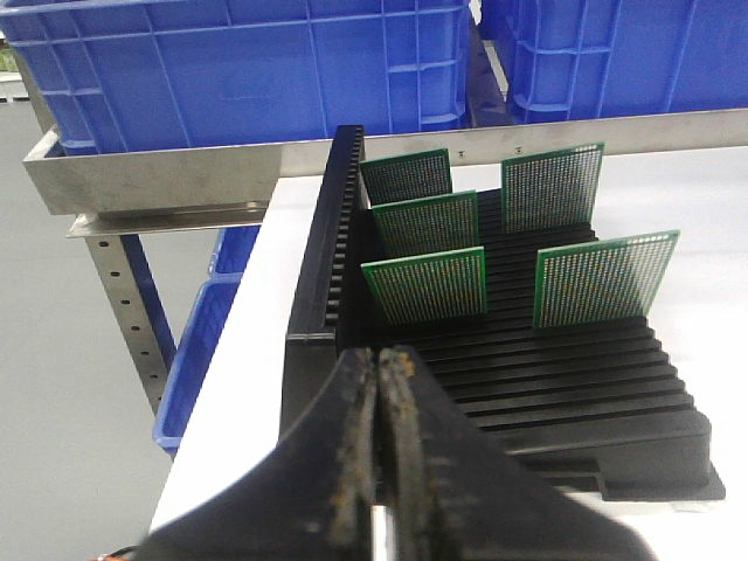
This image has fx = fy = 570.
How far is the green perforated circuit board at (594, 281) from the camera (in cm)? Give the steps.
Actual size ≈ 6.3 cm
Edges: (535, 289), (664, 272)
Size in pixels = √((664 - 535)² + (289 - 272)²) = 130 px
Depth = focal length · actual size / size in pixels = 570 · 6.3 / 130 = 27.6 cm
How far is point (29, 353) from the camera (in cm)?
157.0
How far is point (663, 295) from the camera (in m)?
0.383
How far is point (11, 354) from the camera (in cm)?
157.7
